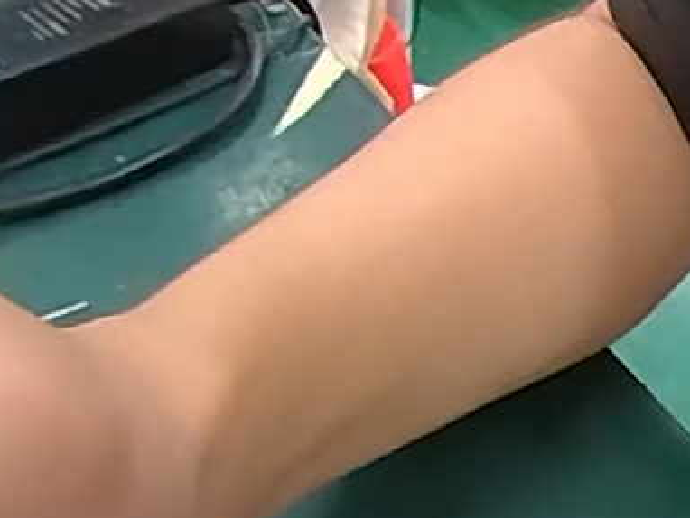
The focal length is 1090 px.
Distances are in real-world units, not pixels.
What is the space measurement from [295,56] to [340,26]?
1.583ft

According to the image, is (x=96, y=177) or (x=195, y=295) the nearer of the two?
(x=195, y=295)

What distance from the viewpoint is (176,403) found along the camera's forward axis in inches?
7.20

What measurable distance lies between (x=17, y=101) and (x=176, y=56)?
0.214 ft

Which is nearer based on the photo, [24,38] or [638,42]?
[638,42]

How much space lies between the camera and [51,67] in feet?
1.307

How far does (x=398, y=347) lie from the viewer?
0.765ft

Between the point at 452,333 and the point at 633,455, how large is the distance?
0.081 metres

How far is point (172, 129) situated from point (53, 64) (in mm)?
48

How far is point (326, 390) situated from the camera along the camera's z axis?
0.215 meters

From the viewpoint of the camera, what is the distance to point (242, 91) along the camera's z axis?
42.7cm

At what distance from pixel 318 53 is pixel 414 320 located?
0.241 meters

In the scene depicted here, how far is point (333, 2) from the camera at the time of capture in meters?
0.926

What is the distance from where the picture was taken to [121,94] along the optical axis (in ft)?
1.359

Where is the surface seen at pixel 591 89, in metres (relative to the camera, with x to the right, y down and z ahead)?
(0.069, -0.048, 0.305)

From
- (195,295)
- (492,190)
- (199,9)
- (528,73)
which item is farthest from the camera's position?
(199,9)

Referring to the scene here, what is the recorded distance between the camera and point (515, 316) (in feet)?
0.881

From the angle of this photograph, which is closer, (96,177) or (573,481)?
(573,481)

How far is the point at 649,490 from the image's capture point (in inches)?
11.42

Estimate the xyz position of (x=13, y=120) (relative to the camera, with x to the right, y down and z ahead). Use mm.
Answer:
(-118, -50, 397)

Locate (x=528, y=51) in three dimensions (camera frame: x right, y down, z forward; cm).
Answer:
(5.4, -6.1, 32.0)

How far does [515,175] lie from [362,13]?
2.218ft

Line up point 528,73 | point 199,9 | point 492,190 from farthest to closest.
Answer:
1. point 199,9
2. point 528,73
3. point 492,190
